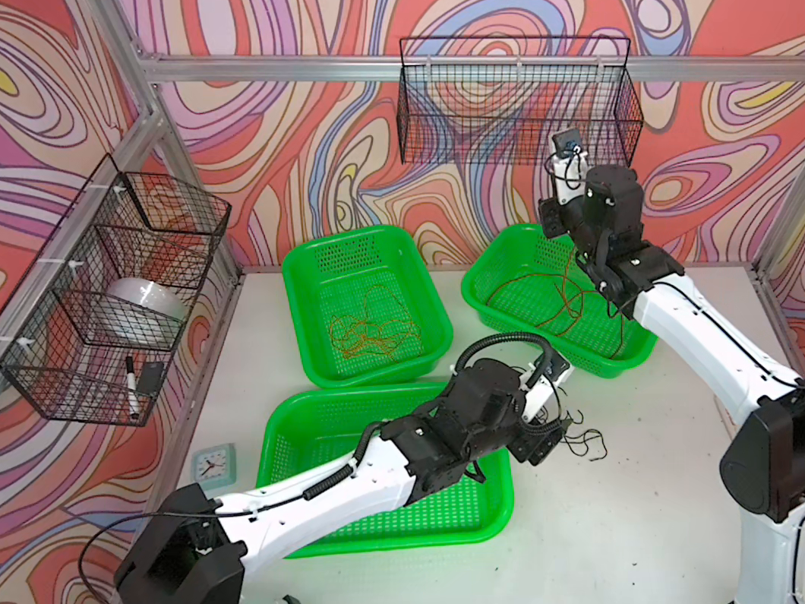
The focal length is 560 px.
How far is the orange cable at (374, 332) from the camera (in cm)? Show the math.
Endpoints: (343, 354), (405, 309)
Actual span ≈ 15.6 cm
Span in the image = sqrt((405 - 343)^2 + (354 - 309)^2) = 77 px
Depth = focal length * actual span / span in the image = 560 * 15.6 / 77 = 113.5 cm
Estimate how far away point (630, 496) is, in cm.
91.2
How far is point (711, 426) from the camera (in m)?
0.994
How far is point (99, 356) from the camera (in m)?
0.761
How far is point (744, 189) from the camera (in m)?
1.155
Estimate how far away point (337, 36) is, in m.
0.909
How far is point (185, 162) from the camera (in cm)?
103.9
